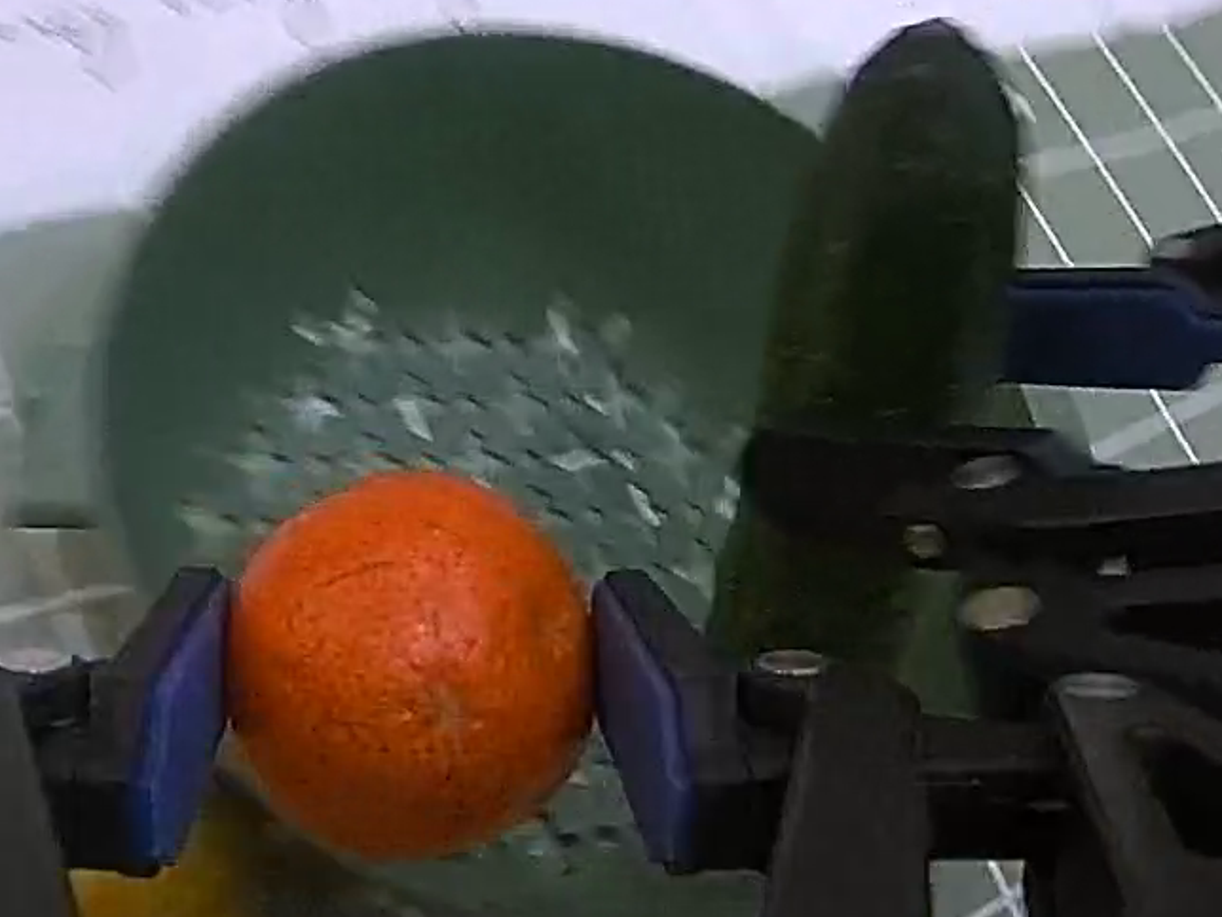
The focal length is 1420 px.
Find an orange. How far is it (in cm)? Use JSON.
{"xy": [405, 623], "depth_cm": 13.3}
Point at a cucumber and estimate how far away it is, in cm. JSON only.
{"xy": [900, 245], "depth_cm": 18.0}
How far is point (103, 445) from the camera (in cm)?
23.1
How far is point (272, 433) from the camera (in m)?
0.332
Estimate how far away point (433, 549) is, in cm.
13.9
